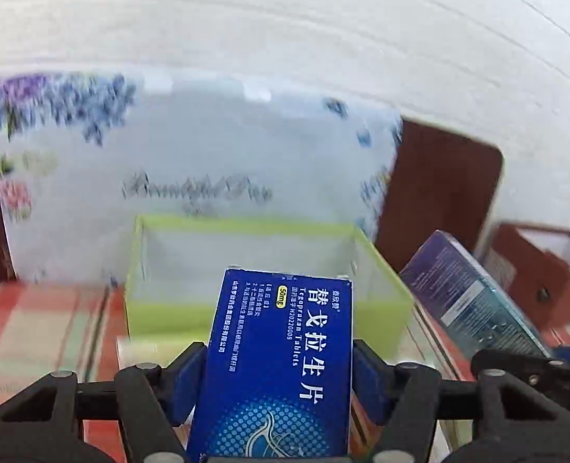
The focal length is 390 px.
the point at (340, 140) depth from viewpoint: 45.9 centimetres
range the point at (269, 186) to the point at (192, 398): 36.2 centimetres
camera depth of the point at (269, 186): 46.2 centimetres
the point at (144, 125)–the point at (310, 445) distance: 37.0 centimetres
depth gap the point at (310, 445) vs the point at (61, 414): 4.1 centimetres
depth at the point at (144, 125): 39.0 centimetres
